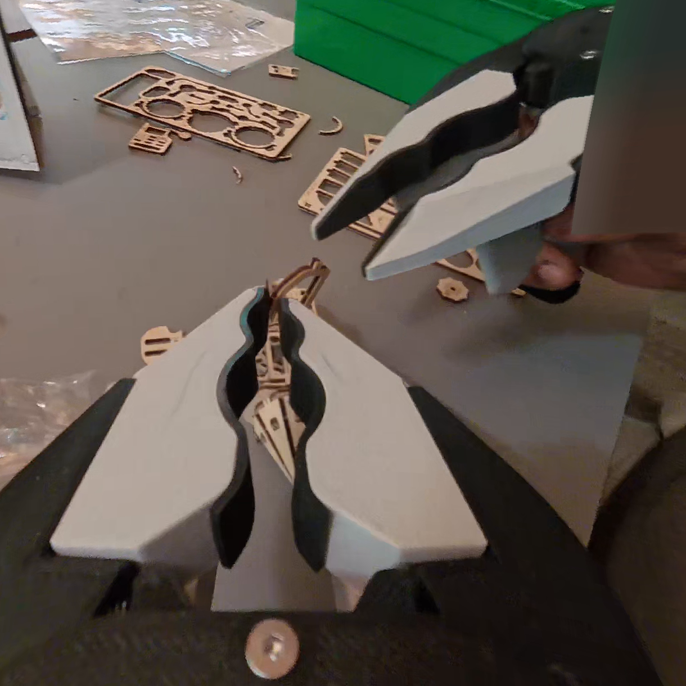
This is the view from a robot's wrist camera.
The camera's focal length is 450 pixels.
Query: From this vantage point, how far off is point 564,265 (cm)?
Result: 21.6
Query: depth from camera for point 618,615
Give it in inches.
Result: 2.5
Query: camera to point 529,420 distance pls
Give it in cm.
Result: 25.7
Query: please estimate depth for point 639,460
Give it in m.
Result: 0.279
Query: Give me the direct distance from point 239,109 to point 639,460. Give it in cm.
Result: 38.8
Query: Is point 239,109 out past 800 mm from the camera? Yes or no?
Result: No
